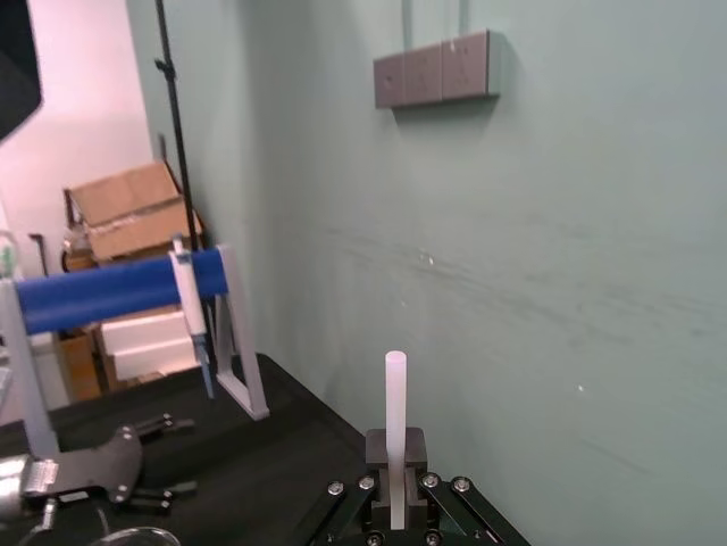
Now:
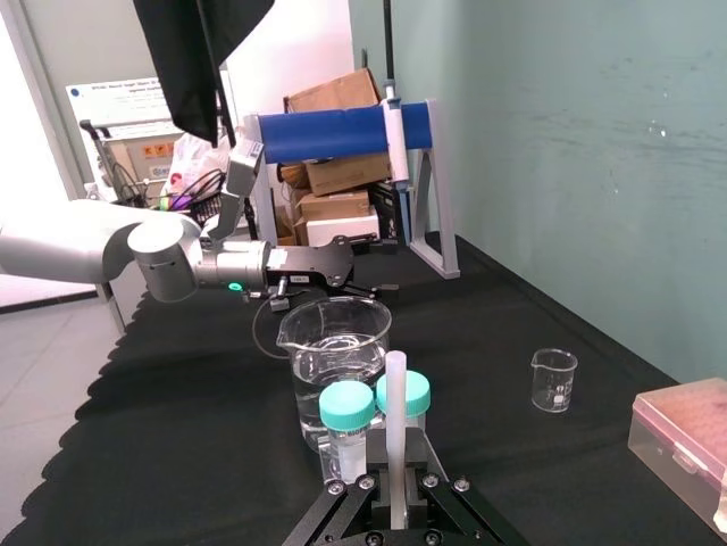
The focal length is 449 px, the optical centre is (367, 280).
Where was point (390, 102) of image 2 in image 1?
[179, 258]
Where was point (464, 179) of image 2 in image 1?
[272, 276]
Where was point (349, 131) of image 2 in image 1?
[134, 287]
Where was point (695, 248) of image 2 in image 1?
[466, 357]
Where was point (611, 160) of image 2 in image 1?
[396, 277]
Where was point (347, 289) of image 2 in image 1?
[134, 501]
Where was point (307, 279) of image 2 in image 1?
[84, 494]
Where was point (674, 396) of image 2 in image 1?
out of view
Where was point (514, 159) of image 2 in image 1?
[316, 265]
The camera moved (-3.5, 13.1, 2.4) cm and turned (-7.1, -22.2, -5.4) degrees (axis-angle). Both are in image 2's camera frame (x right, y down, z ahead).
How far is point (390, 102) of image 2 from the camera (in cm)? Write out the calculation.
Same point in image 1: (179, 258)
Lens distortion: small
Corrected for the turn = (179, 258) rotated by (7.1, 22.2, 5.4) degrees = (367, 196)
Disparity in y = 196 − 102 = 94 px
Pixels from centre = 196 − 280 = -84 px
Depth = (focal length × move down − pixels from centre × move ahead) ÷ disparity = (449 × 13.1 − (-84) × 2.4) ÷ 94 = (5881.9 − (-201.6)) ÷ 94 = 6083.5 ÷ 94 = 64.7 cm
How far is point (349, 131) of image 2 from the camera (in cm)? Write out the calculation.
Same point in image 1: (134, 287)
Lens distortion: small
Corrected for the turn = (134, 287) rotated by (7.1, 22.2, 5.4) degrees = (328, 221)
Disparity in y = 221 − 131 = 90 px
Pixels from centre = 221 − 280 = -59 px
Depth = (focal length × move down − pixels from centre × move ahead) ÷ disparity = (449 × 13.1 − (-59) × 2.4) ÷ 90 = (5881.9 − (-141.6)) ÷ 90 = 6023.5 ÷ 90 = 66.9 cm
